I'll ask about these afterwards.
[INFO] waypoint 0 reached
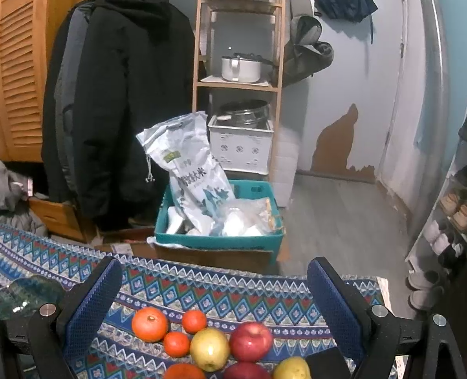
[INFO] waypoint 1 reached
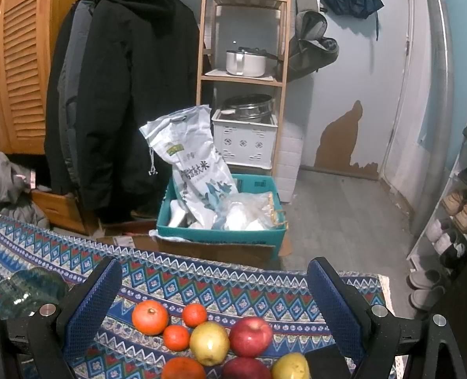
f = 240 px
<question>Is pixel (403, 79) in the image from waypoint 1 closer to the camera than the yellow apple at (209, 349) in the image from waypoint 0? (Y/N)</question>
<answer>N.</answer>
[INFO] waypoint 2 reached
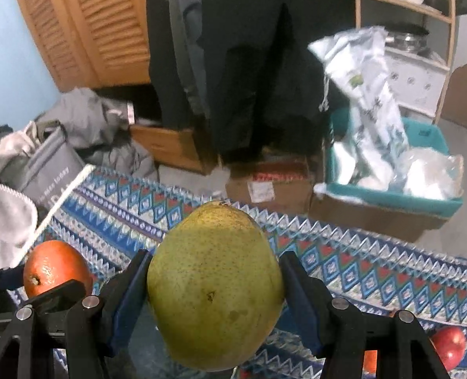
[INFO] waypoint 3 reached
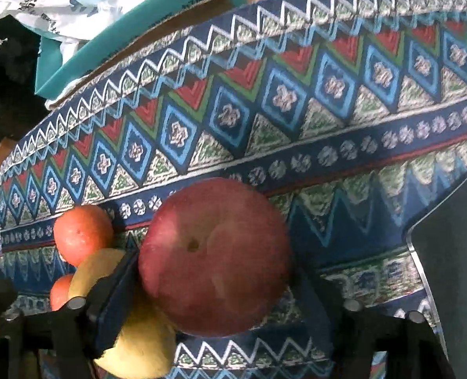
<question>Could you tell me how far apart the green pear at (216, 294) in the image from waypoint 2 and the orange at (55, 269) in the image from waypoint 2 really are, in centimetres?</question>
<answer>13.3</answer>
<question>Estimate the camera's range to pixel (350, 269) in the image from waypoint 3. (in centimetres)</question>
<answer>12.4</answer>
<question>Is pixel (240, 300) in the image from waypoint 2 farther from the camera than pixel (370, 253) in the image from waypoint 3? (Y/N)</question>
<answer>N.</answer>
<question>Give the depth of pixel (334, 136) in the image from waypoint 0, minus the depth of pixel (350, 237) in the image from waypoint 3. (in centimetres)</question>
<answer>149.1</answer>
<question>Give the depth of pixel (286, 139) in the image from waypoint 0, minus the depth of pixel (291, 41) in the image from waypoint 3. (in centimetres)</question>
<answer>104.0</answer>
